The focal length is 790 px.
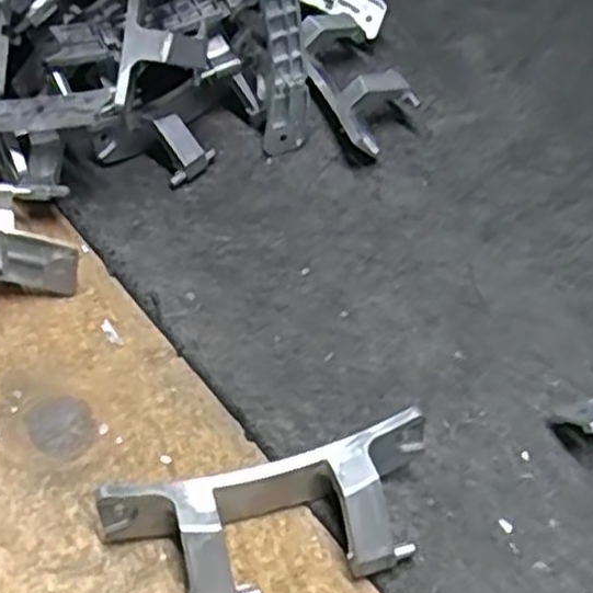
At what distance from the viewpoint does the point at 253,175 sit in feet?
1.713

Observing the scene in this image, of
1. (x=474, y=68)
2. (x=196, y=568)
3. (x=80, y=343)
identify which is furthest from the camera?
(x=474, y=68)

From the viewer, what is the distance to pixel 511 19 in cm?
65.3

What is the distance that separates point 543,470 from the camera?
41.6 centimetres

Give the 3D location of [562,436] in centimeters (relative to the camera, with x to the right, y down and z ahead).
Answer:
(14.2, 7.5, 42.9)

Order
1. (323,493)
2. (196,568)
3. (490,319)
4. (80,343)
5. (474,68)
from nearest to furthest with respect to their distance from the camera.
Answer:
(196,568)
(323,493)
(80,343)
(490,319)
(474,68)

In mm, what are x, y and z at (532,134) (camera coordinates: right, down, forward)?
(169, -117, 566)

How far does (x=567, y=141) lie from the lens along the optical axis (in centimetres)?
56.3

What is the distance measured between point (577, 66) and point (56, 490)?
500 millimetres

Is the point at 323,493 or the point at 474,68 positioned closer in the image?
the point at 323,493

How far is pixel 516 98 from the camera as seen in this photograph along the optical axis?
588 millimetres

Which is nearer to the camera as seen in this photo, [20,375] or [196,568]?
[196,568]

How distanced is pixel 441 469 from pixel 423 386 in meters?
0.049

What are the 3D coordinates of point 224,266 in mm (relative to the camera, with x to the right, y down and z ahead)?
(-43, -18, 470)

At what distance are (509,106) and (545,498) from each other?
0.982 feet

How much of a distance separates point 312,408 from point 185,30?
0.249 m

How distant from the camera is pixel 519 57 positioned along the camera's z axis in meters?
0.620

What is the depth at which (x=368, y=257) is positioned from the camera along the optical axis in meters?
0.487

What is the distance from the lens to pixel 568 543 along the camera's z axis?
39.3 centimetres

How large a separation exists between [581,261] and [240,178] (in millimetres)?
225

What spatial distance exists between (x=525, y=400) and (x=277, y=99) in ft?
0.801

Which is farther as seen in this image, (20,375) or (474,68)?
(474,68)

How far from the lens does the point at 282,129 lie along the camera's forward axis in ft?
1.733
